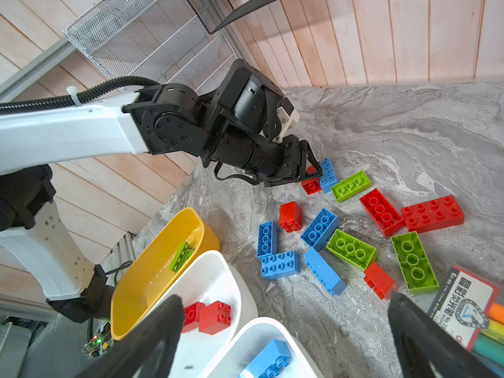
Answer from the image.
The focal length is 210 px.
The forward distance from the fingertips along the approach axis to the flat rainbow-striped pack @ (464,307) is 0.076 metres.
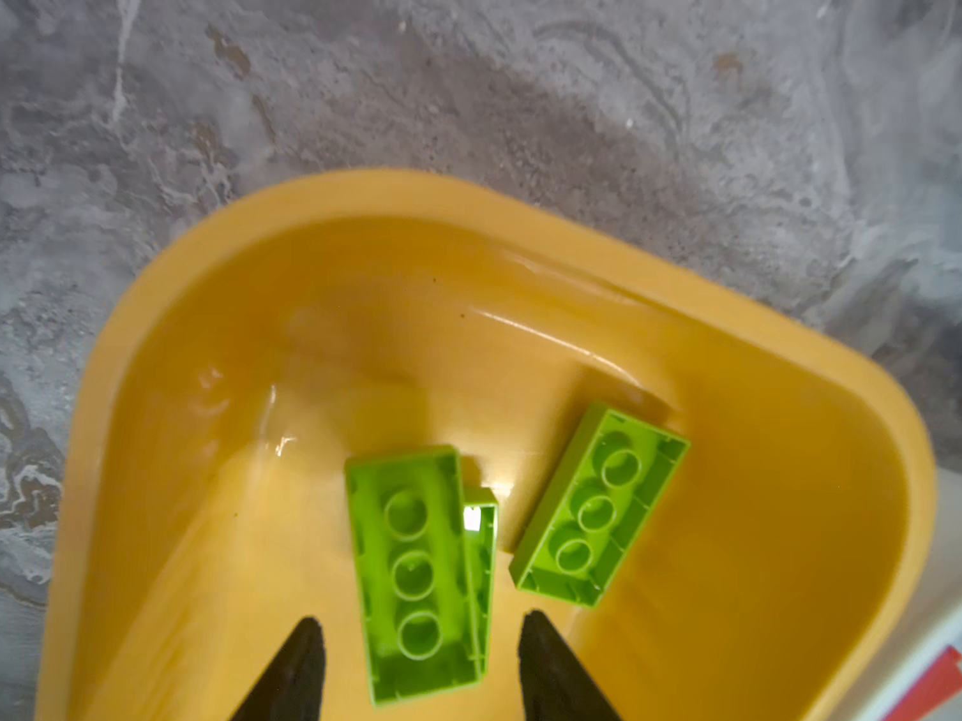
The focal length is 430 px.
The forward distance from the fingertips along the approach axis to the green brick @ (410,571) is 0.029 metres.
